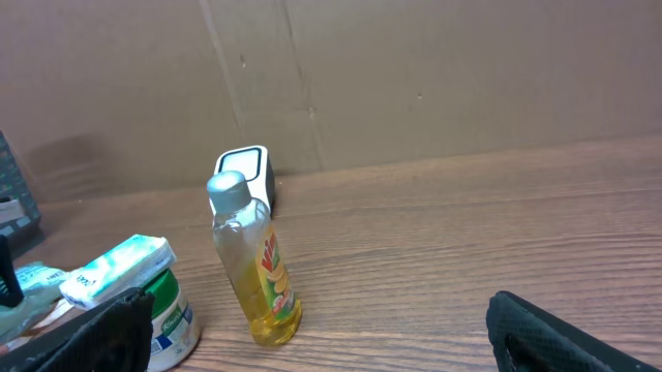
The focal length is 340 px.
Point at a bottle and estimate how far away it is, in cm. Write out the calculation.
Location: (244, 237)
Edges: (225, 267), (277, 249)
Size in pixels = sqrt((277 - 225)^2 + (267 - 249)^2) = 55 px
Real size: about 4.5 cm
Distance = focal length * real size / size in pixels = 340 * 4.5 / 55 = 27.8 cm
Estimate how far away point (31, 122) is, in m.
0.745
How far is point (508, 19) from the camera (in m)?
0.486
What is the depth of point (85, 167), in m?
0.776
